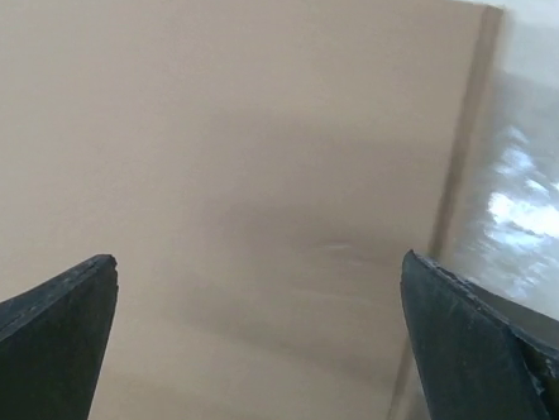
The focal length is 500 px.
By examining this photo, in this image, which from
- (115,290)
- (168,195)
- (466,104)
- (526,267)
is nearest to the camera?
(115,290)

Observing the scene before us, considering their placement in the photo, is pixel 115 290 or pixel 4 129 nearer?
pixel 115 290

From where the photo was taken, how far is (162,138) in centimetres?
20.8

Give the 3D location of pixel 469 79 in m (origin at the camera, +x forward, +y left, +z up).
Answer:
(0.184, -0.070, 0.048)

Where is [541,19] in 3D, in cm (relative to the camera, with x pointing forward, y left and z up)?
(25.1, -13.1, 9.6)

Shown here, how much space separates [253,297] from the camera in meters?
0.208

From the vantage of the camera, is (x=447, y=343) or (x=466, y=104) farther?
(x=466, y=104)

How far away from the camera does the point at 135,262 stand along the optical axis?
0.710 feet

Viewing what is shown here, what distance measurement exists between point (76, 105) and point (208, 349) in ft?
0.398

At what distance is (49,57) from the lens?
21.4 centimetres

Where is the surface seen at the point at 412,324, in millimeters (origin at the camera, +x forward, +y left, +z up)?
(139, -37, -32)

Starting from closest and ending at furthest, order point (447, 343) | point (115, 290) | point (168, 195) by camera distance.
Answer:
point (447, 343) < point (115, 290) < point (168, 195)

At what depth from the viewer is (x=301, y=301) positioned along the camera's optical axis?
0.204 m

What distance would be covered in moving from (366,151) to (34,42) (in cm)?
15.3

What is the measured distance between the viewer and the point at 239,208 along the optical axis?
20.5 cm

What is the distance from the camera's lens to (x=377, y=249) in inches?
7.71

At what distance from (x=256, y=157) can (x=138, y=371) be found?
0.364 feet

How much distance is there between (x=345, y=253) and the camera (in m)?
0.199

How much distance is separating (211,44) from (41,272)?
0.130 m

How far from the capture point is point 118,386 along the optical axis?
0.226 meters

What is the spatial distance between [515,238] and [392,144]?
0.097 meters

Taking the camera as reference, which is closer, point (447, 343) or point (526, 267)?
point (447, 343)
